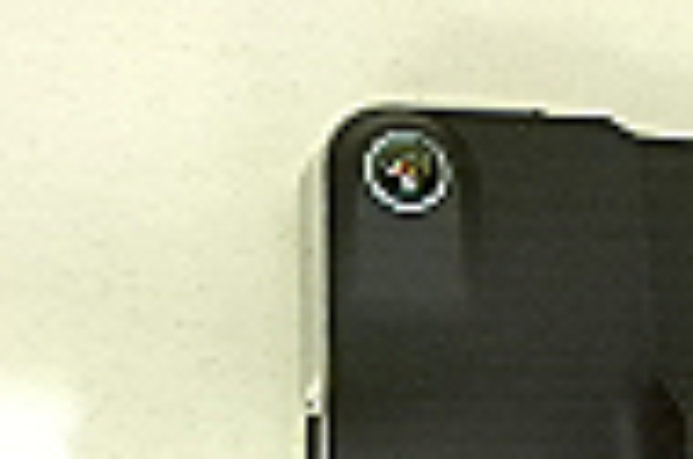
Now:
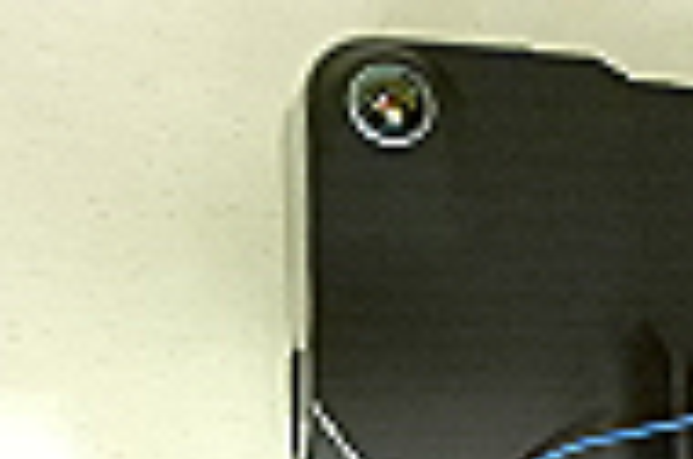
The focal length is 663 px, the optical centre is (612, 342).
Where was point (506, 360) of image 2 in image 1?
[520, 422]
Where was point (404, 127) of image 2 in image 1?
[419, 193]
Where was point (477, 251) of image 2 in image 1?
[491, 313]
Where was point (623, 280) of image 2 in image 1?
[635, 339]
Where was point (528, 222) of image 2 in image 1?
[541, 283]
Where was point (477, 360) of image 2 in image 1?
[491, 423]
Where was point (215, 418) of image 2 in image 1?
out of view
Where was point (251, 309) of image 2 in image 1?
[264, 359]
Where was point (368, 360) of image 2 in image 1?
[383, 425]
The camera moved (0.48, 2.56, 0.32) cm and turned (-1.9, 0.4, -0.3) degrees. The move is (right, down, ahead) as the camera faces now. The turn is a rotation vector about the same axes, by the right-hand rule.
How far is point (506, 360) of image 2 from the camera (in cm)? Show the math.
Match in image 1: (520, 422)
Lens distortion: small
With the camera's turn undone = (520, 422) rotated by (1.9, -0.4, 0.3) degrees = (515, 399)
Shift in y = 399 − 360 = 39 px
Pixels from centre = 399 − 342 = 57 px
Depth = (focal length × move down − pixels from centre × move ahead) ÷ shift = (663 × 2.56 − 57 × 0.32) ÷ 39 = (1697.28 − 18.24) ÷ 39 = 1679.04 ÷ 39 = 43.1 cm
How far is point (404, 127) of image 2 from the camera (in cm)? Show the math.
Match in image 1: (419, 193)
Lens distortion: small
With the camera's turn undone = (419, 193) rotated by (1.9, -0.4, 0.3) degrees = (413, 168)
Shift in y = 168 − 127 = 41 px
Pixels from centre = 168 − 342 = -174 px
Depth = (focal length × move down − pixels from centre × move ahead) ÷ shift = (663 × 2.56 − (-174) × 0.32) ÷ 41 = (1697.28 − (-55.68)) ÷ 41 = 1752.96 ÷ 41 = 42.8 cm
